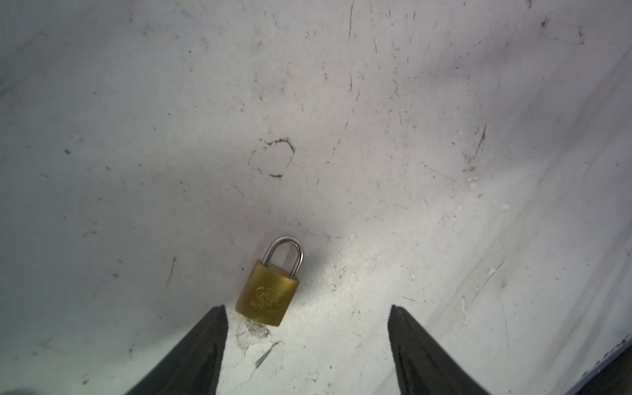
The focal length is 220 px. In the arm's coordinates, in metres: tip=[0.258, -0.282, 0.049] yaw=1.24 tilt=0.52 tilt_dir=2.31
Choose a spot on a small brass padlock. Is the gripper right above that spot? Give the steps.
Small brass padlock: at (271, 287)
Where the gripper would land: (297, 298)
Gap right in the image ≈ -0.013 m
Gap up in the image ≈ 0.007 m
Image right, in the arm's axes = (cos(yaw), sin(yaw)) = (cos(1.24), sin(1.24)) = (0.325, 0.946)
Image up, in the arm's axes = (-sin(yaw), cos(yaw)) = (-0.946, 0.325)
Move = gap right · image right + gap up · image up = -0.013 · (0.325, 0.946) + 0.007 · (-0.946, 0.325) = (-0.011, -0.010) m
Goal = tip + move = (0.258, -0.282) + (-0.011, -0.010) = (0.247, -0.292) m
Length of the move = √((-0.011)² + (-0.010)²) = 0.015 m
Lined up (within 0.02 m)? 0.015 < 0.02, so yes
